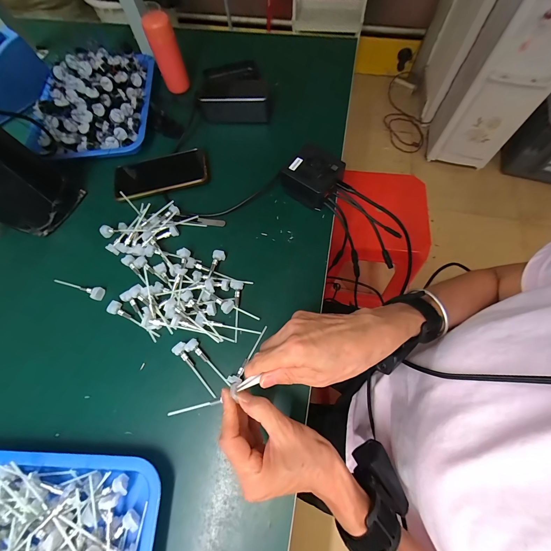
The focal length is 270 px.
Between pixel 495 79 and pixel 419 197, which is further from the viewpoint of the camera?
pixel 495 79

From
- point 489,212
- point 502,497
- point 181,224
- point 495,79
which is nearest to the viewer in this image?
point 502,497

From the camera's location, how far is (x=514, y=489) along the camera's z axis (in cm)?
17.7

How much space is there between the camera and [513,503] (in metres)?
0.17

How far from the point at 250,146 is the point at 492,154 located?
60.38 inches

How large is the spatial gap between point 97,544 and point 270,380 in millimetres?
242

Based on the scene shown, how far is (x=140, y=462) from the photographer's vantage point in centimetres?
29.5

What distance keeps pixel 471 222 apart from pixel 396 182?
98.8 centimetres

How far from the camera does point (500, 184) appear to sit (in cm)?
152.4

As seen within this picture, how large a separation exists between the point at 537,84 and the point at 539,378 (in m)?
1.56

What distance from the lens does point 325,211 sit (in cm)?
44.3

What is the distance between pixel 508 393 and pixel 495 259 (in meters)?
1.86

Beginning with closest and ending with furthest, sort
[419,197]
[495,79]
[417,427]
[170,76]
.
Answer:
[417,427] < [170,76] < [419,197] < [495,79]

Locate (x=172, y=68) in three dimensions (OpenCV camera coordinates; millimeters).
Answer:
(-202, -407, 527)

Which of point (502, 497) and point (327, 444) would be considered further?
point (327, 444)

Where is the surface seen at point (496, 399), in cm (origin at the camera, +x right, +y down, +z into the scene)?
(17.7, 9.9, 21.4)

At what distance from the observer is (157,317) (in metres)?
0.38

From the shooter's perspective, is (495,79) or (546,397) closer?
(546,397)

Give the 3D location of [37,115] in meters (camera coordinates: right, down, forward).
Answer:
(-0.431, -0.289, 0.485)

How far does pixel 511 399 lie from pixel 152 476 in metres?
0.35

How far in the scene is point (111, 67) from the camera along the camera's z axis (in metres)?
0.50

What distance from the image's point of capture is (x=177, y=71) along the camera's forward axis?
531mm

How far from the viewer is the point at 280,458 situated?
23.3cm
